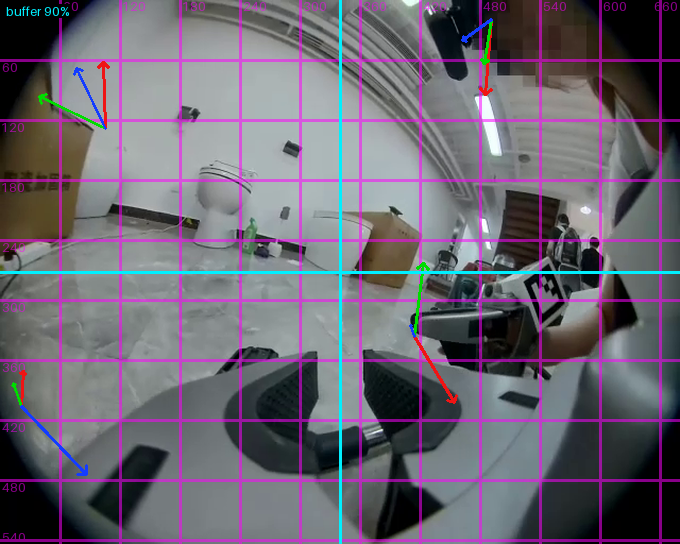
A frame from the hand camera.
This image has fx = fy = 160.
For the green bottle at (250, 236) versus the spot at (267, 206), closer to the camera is the green bottle at (250, 236).
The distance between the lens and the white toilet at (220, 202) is 73.6 cm.
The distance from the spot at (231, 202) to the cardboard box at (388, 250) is 125.2 cm.
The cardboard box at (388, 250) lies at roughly 140.7 cm from the camera.
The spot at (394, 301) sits 102.3 cm from the camera.
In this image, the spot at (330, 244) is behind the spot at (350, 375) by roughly 100.9 cm.
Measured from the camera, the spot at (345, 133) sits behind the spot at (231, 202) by 87.6 cm.
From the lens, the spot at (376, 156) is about 199.9 cm away.
